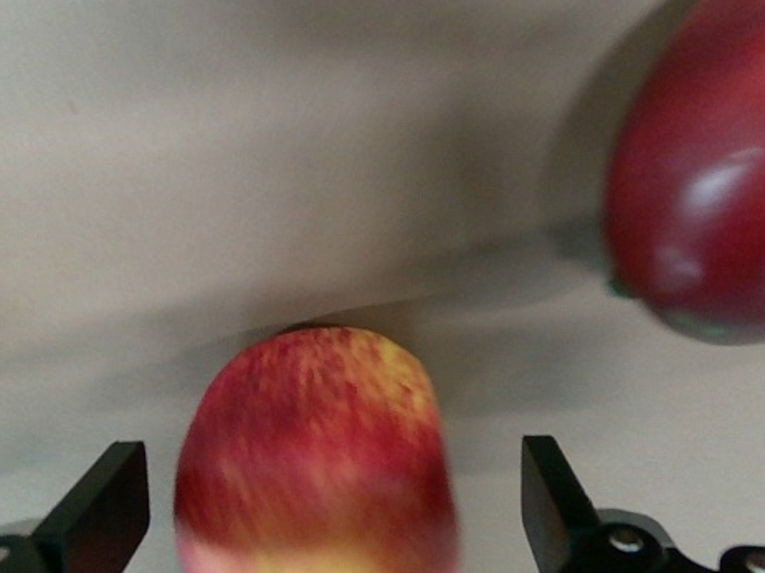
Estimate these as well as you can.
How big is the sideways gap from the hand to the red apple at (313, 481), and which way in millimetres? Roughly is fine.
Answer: Left: 3 mm.
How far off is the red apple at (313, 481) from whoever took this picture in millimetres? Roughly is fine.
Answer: 128 mm.
